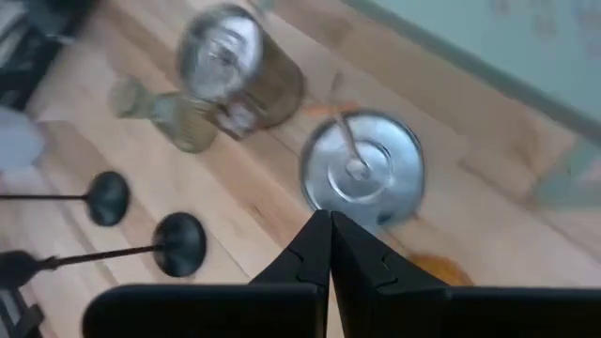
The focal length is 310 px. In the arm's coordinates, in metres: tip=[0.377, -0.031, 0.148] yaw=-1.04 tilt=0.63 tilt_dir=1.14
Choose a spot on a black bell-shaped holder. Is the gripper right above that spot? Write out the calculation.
Black bell-shaped holder: at (178, 247)
Spot straight below the gripper: (387, 218)
Error right in the picture ≈ -0.206 m
Error up in the picture ≈ -0.032 m
Picture right, in the arm's axes = (cos(yaw), sin(yaw)) = (cos(-1.04), sin(-1.04)) = (0.506, -0.862)
Picture up, in the arm's axes = (-sin(yaw), cos(yaw)) = (0.862, 0.506)
Move = error right × picture right + error up × picture up = -0.206 × (0.506, -0.862) + (-0.032) × (0.862, 0.506) = (-0.132, 0.161) m
New position = tip + move = (0.377, -0.031) + (-0.132, 0.161) = (0.245, 0.130) m
Length of the move = √((-0.132)² + 0.161²) = 0.208 m
Lined up (within 0.02 m)? 0.208 ≥ 0.02, so no
